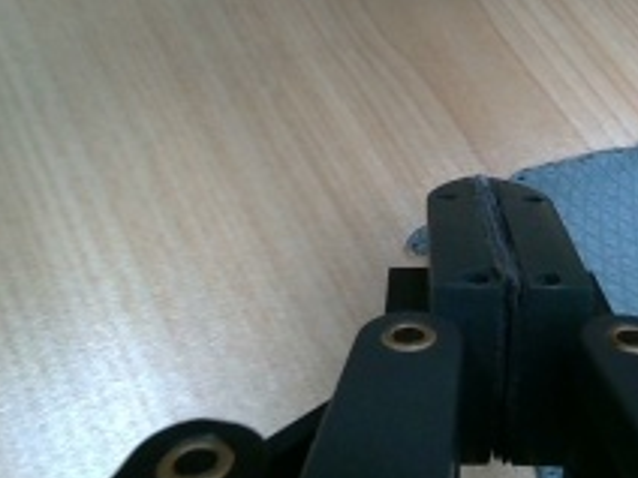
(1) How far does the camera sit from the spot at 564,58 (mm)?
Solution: It's roughly 127 mm from the lens.
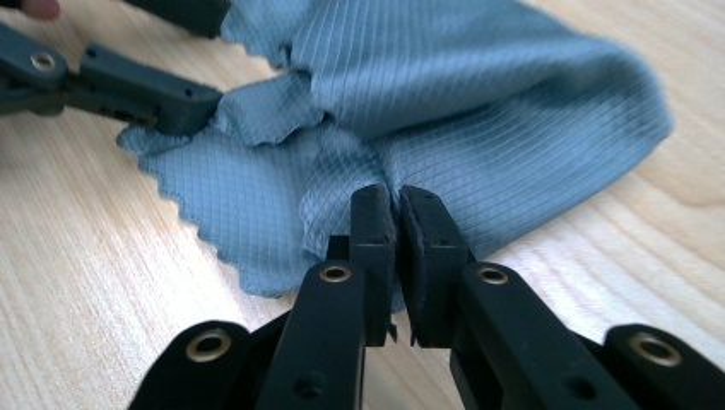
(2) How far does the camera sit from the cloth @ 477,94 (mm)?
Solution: It's roughly 114 mm from the lens.
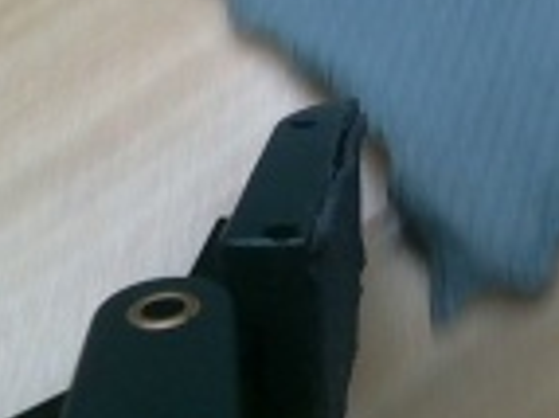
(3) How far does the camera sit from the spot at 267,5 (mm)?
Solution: It's roughly 131 mm from the lens.
